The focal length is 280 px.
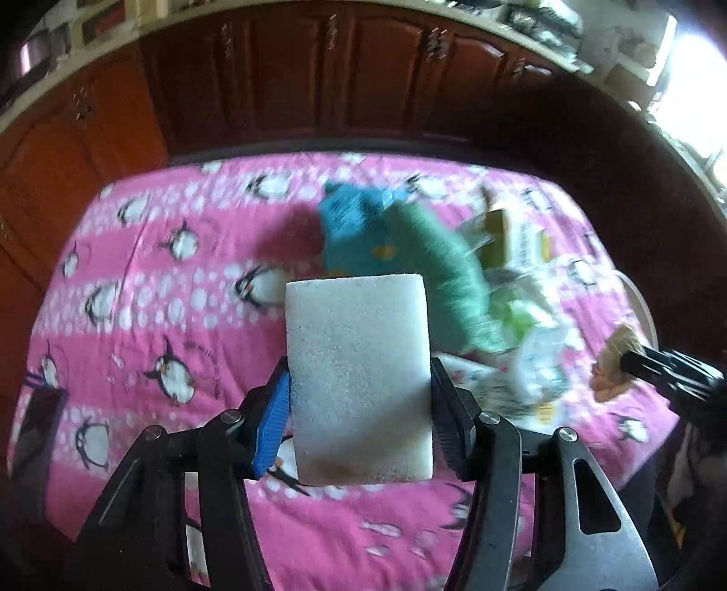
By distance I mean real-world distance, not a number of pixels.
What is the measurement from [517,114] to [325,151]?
103.0cm

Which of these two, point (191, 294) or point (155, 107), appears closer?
point (191, 294)

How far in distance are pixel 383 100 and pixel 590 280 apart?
112.7 cm

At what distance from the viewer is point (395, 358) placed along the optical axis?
0.107 m

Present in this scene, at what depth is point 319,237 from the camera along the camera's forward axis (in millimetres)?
269

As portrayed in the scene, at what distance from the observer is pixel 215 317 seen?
0.216 meters

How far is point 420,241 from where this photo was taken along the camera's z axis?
0.619 ft

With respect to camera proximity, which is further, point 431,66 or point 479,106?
point 479,106

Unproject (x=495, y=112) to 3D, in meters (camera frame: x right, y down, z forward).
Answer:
(0.678, -0.933, 1.065)

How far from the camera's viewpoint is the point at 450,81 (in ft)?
3.029

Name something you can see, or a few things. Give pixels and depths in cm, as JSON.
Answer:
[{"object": "blue packet", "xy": [350, 227], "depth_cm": 23.4}, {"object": "pink penguin tablecloth", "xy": [150, 318], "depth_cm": 20.4}, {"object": "white foam block", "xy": [359, 382], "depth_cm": 10.5}]

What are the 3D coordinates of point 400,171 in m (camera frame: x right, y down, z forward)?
(0.053, -0.166, 0.340)

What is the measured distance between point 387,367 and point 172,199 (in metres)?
0.333

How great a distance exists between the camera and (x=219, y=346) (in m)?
0.205

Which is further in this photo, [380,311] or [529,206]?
[529,206]

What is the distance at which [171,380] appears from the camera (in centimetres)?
18.4

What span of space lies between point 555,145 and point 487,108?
47.8cm

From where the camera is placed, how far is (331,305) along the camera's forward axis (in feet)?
0.368
